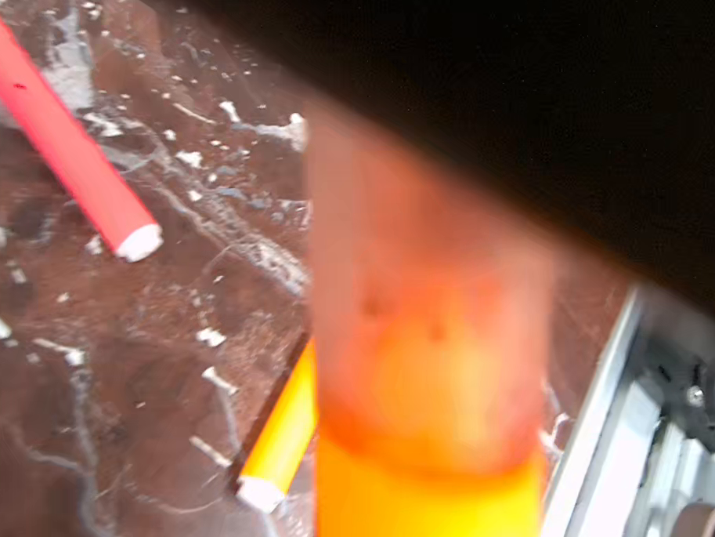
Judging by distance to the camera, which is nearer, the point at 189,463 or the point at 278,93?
the point at 189,463

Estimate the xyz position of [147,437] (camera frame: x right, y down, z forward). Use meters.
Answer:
(-0.066, 0.049, 0.188)

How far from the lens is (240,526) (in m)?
0.190

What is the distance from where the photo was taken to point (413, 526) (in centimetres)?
7.9

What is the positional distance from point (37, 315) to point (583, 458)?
9.02 inches

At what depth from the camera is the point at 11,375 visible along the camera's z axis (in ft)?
0.588

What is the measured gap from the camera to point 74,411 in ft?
0.598

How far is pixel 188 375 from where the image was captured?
197mm

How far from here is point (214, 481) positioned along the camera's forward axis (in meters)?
0.191

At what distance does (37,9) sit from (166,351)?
0.443ft

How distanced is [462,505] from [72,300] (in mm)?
156

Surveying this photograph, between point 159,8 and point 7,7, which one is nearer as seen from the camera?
point 7,7

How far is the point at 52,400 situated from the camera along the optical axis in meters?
0.181

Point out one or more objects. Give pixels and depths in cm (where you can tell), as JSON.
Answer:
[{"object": "pinkish cap", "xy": [424, 307]}, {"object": "capped pink pen", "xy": [34, 111], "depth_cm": 19.1}]

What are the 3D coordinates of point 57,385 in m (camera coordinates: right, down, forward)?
(-0.091, 0.032, 0.183)

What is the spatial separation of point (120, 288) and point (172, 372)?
0.108 ft

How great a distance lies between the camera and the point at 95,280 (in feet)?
0.640
